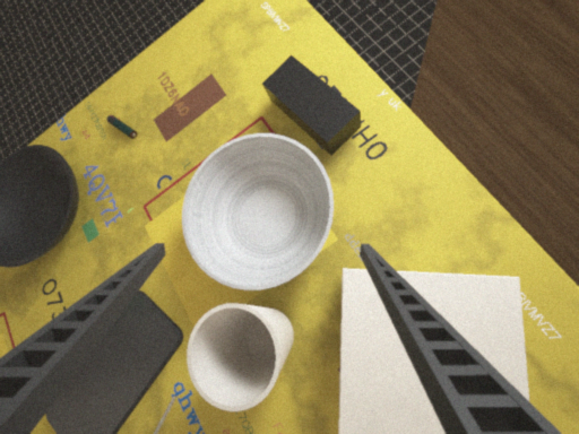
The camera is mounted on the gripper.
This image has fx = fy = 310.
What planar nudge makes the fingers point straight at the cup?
left: 0.03 metres, down: 0.13 metres
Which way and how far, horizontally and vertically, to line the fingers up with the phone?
left: 0.15 metres, down: 0.18 metres
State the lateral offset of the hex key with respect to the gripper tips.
left: 0.10 metres
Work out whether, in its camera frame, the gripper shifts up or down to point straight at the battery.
up
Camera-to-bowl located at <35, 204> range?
0.38 metres
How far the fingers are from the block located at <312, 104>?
0.18 metres
